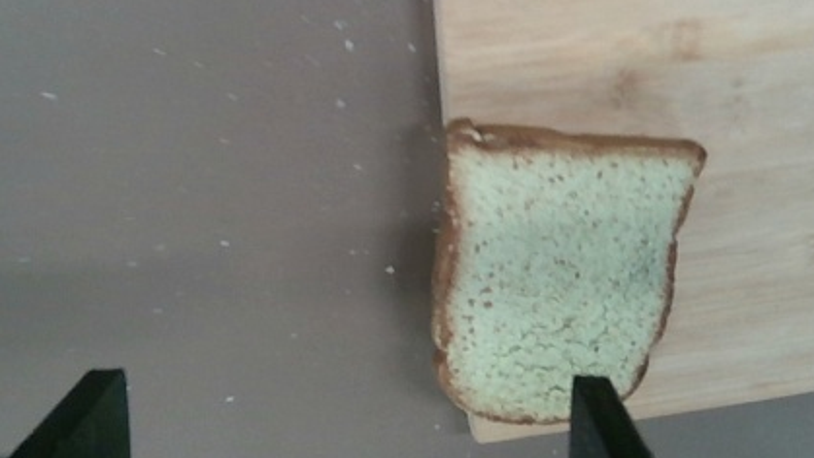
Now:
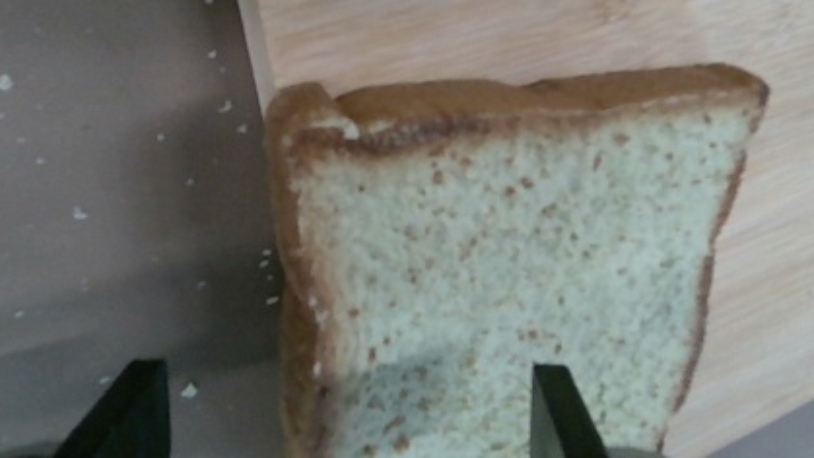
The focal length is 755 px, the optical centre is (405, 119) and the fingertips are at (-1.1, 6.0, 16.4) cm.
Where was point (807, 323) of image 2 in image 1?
[778, 329]
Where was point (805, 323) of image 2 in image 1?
[776, 328]
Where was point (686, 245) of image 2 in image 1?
[656, 233]
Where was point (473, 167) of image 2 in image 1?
[532, 164]
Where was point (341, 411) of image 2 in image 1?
[460, 274]
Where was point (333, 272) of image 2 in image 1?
[462, 200]
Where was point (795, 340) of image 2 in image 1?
[769, 339]
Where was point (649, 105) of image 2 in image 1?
[629, 149]
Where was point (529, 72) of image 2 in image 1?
[574, 129]
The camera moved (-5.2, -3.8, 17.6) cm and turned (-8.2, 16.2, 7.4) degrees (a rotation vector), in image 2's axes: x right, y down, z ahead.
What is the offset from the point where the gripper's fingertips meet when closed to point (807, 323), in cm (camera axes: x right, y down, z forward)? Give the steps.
Same point in image 1: (778, 329)
Lens distortion: small
With the camera's turn undone = (778, 329) rotated by (8.2, -16.2, -7.4) degrees = (548, 171)
Parallax in x = 548 - 807 = -259 px
Pixels from centre = 548 - 405 = 143 px
Depth = (focal length * move right - pixels from centre * move ahead) / parallax = (755 * (-5.2) - 143 * 17.6) / (-259) = (-3926 - 2516.8) / (-259) = -6442.8 / (-259) = 24.9 cm
Right of the camera ≈ 13.4 cm
Down from the camera ≈ 6.8 cm
From the fingertips = (right, down, depth) - fingertips = (13.4, 6.8, 24.9) - (-1.1, 6.0, 16.4) = (14.5, 0.8, 8.5) cm
Would closing now pinch that exact spot? no
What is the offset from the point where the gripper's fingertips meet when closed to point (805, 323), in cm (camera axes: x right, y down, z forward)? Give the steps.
Same point in image 1: (776, 328)
Lens distortion: small
With the camera's turn undone = (776, 328) rotated by (8.2, -16.2, -7.4) degrees = (546, 171)
Parallax in x = 546 - 805 = -259 px
Pixels from centre = 546 - 405 = 141 px
Depth = (focal length * move right - pixels from centre * move ahead) / parallax = (755 * (-5.2) - 141 * 17.6) / (-259) = (-3926 - 2481.6) / (-259) = -6407.6 / (-259) = 24.7 cm
Right of the camera = (x - centre x) * depth / focal length = (805 - 405) * 24.7 / 755 = 13.1 cm
Down from the camera = (y - centre y) * depth / focal length = (323 - 119) * 24.7 / 755 = 6.7 cm
From the fingertips = (right, down, depth) - fingertips = (13.1, 6.7, 24.7) - (-1.1, 6.0, 16.4) = (14.2, 0.7, 8.3) cm
Would closing now pinch that exact spot? no
